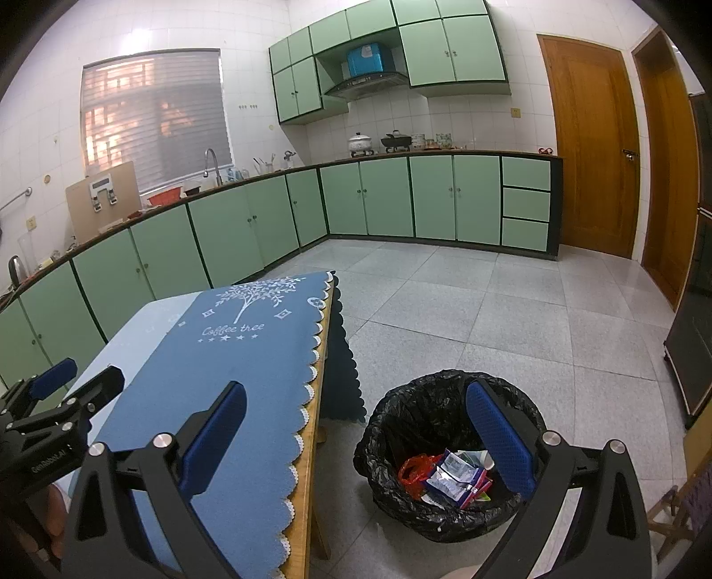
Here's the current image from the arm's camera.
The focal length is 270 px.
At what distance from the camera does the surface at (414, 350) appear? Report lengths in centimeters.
111.8
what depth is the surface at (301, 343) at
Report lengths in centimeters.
39.3
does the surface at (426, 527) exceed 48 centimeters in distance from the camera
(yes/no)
No.
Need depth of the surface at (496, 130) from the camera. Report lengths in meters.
1.849
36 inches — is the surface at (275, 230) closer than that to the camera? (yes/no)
No.
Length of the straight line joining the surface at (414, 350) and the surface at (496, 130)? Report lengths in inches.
84.4
